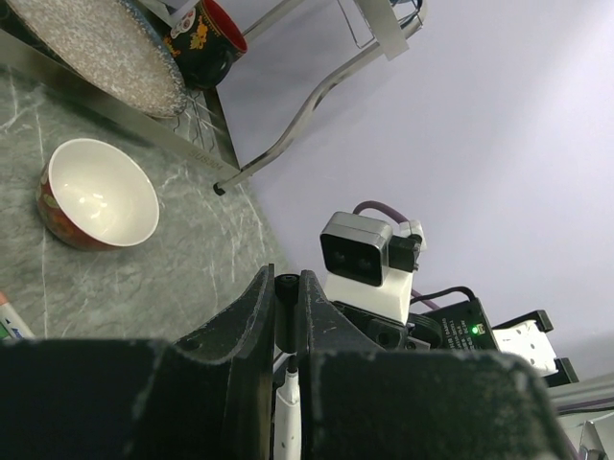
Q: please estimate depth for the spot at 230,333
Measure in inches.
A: Around 3.2 inches.
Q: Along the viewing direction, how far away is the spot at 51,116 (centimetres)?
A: Depth: 41.7 centimetres.
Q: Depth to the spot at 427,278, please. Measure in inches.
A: Looks like 28.5 inches.
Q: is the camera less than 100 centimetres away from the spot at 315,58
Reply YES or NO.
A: YES
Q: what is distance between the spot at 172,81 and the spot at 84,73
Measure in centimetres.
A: It's about 17.3 centimetres.
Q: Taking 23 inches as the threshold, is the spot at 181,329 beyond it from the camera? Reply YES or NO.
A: NO
